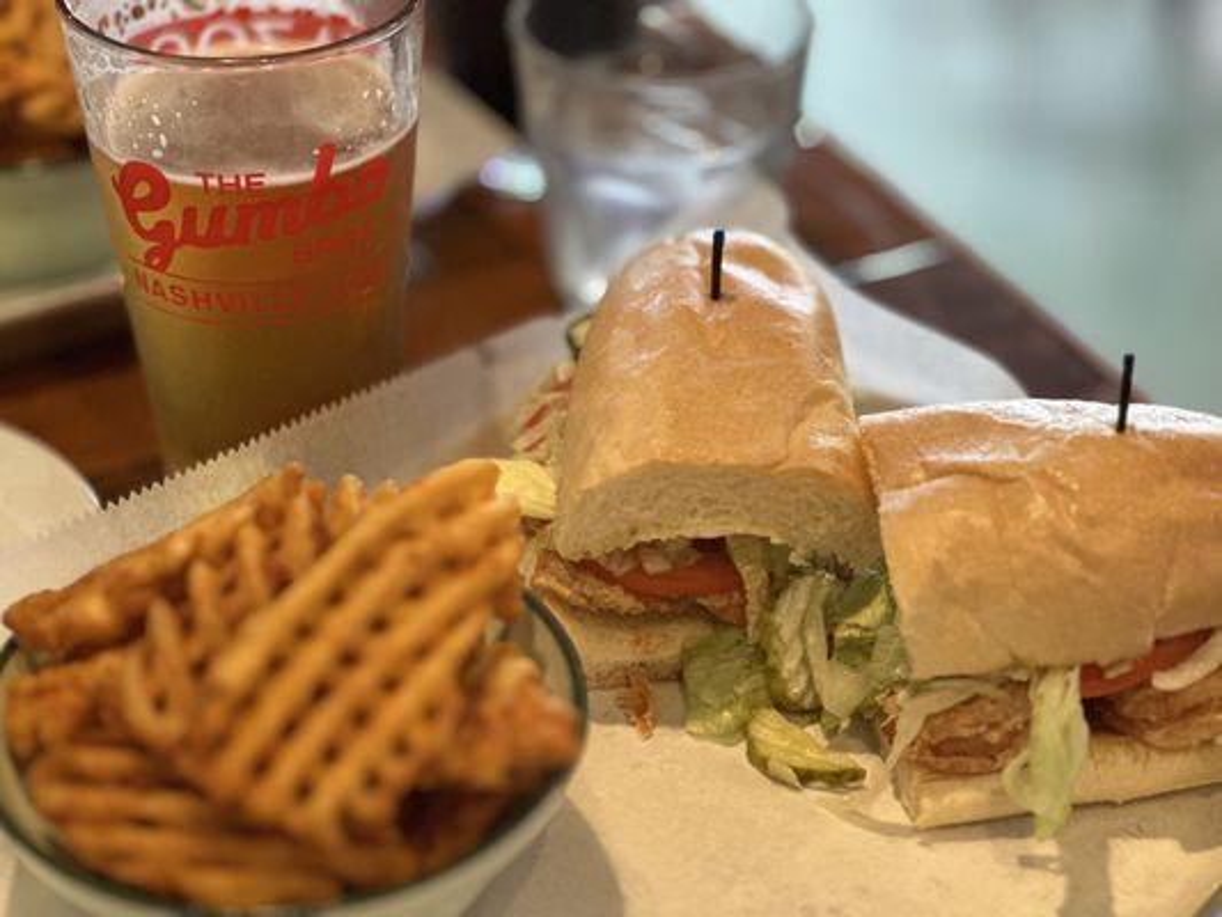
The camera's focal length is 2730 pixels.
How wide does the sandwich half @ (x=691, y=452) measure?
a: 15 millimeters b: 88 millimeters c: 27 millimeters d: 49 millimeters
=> b: 88 millimeters
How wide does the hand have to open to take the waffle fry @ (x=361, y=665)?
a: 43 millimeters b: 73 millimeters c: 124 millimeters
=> a: 43 millimeters
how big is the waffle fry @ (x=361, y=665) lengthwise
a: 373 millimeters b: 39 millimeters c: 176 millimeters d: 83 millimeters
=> d: 83 millimeters
